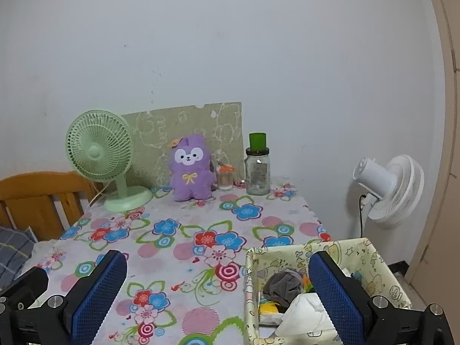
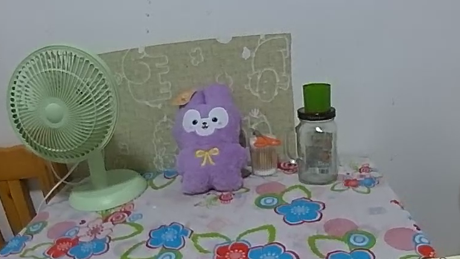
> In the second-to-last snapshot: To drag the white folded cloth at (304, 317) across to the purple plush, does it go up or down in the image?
Up
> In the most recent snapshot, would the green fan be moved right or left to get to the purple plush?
Right
